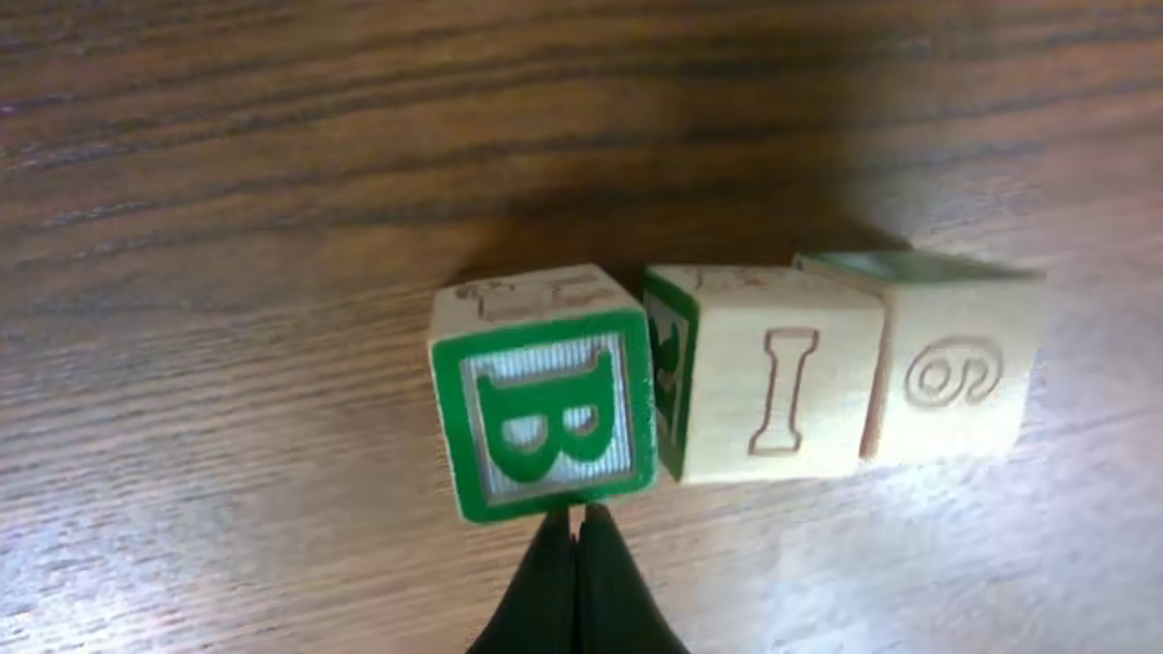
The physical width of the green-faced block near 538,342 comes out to 29 mm.
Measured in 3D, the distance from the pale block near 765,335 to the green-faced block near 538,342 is 33 mm.
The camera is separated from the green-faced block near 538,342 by 80 mm.
